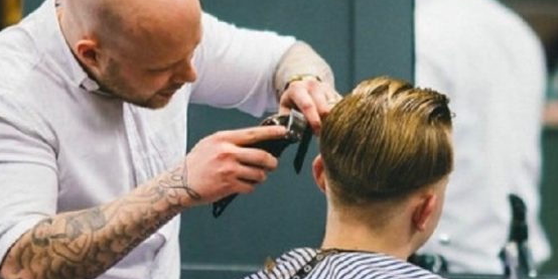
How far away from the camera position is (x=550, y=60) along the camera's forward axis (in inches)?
284

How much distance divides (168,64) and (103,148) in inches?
11.1

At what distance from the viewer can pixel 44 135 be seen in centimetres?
324

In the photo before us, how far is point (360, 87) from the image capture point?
2975mm

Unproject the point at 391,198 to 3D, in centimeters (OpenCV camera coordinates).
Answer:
(18, 10, 293)

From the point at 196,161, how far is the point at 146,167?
44 cm

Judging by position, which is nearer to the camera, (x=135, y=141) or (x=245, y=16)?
(x=135, y=141)

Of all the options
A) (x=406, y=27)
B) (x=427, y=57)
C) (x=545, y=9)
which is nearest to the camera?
(x=406, y=27)

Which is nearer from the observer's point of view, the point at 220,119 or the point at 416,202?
the point at 416,202

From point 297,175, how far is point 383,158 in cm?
139

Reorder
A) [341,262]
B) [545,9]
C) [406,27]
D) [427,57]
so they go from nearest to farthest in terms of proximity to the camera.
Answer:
[341,262] → [406,27] → [427,57] → [545,9]

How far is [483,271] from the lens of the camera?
4.71 m

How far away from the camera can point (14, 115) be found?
3199 mm

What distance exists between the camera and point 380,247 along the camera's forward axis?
9.73ft

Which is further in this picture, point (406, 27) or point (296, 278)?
point (406, 27)

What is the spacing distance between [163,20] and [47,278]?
49cm

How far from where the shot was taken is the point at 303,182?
14.2 feet

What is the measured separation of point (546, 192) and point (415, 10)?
8.66 ft

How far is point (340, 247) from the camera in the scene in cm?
298

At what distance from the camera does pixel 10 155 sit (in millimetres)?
3155

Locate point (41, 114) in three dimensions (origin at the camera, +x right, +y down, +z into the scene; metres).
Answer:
(-0.43, -0.05, 3.25)

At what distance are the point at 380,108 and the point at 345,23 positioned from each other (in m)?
1.40

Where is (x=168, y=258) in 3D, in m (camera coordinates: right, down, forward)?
(-0.22, 0.23, 3.52)
